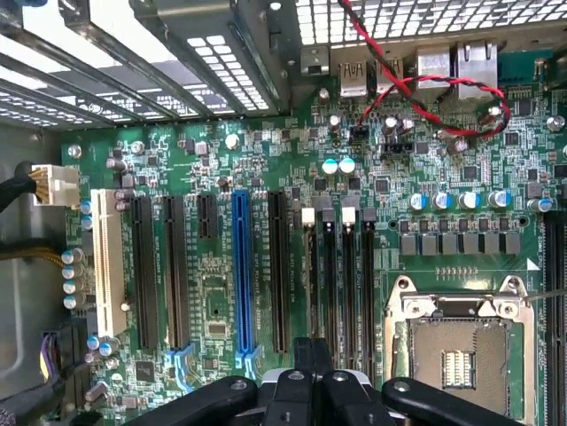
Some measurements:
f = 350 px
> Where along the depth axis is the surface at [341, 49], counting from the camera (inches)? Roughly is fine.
Approx. 6 inches
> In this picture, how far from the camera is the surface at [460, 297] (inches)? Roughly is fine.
Approx. 7 inches
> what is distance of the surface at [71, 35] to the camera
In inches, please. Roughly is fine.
Approx. 4 inches
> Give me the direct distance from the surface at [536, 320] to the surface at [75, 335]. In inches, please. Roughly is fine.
Approx. 10 inches
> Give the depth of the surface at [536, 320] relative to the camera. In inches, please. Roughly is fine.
Approx. 7 inches
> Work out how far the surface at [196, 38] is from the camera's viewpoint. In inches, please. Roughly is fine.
Approx. 4 inches
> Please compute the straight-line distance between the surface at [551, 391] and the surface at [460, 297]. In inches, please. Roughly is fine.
Approx. 3 inches
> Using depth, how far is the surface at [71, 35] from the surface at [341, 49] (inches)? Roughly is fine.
Approx. 4 inches
